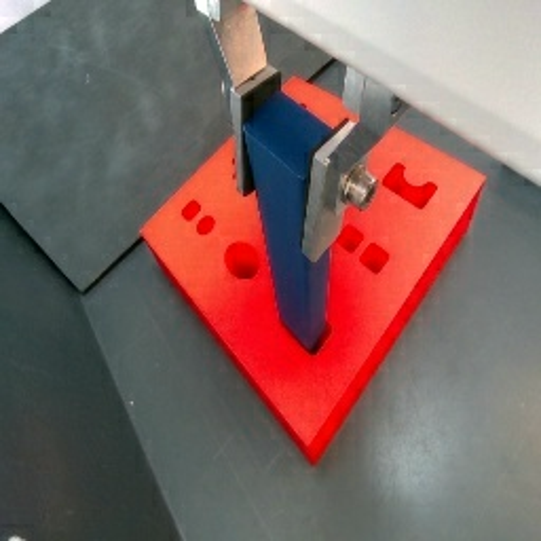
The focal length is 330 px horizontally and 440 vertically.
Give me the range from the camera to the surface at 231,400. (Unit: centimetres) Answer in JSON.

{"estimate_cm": 29.1}

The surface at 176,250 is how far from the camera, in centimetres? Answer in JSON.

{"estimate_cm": 31.2}

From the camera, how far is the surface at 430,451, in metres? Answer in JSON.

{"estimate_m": 0.243}

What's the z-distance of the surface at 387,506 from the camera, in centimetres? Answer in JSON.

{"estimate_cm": 23.4}

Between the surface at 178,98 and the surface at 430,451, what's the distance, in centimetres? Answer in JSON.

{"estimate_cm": 37.8}

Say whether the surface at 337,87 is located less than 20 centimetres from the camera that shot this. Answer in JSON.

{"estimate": false}

